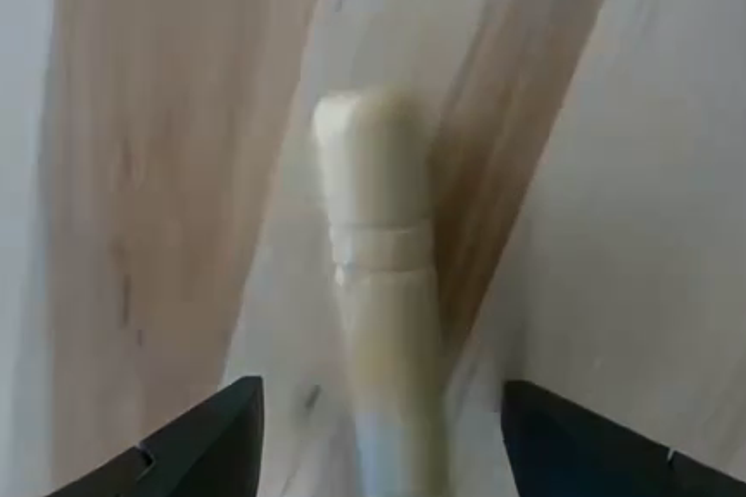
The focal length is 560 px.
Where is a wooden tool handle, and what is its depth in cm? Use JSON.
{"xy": [365, 121], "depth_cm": 8.4}
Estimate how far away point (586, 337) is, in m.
0.104
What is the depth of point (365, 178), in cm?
8.6
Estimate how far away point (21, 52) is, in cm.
9.8
